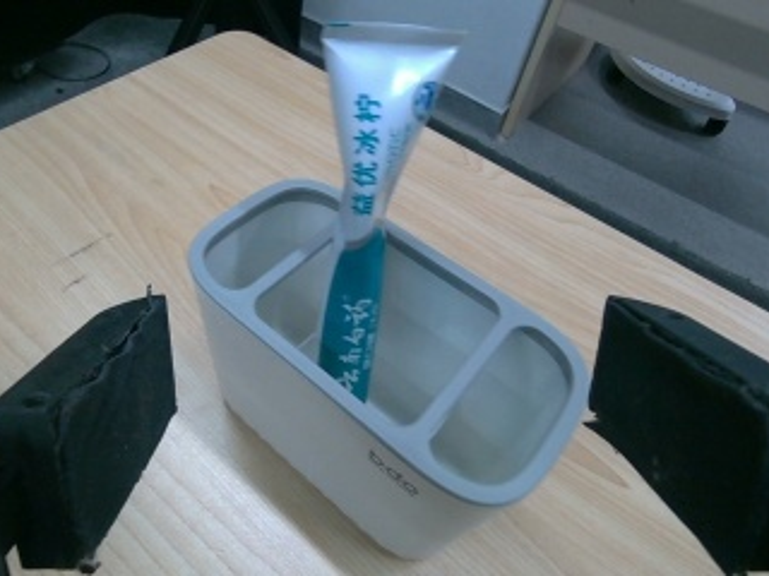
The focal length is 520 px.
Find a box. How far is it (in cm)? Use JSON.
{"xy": [421, 457], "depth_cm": 16.0}
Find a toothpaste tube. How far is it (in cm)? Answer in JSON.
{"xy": [385, 58], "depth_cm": 15.5}
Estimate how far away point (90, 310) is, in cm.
31.0
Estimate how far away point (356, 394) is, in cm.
23.6
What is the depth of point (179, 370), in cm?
29.1
